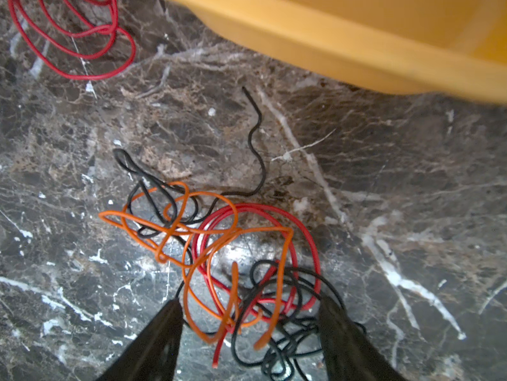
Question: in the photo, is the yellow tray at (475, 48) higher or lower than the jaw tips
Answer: higher

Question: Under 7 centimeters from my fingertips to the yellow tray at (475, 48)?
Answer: no

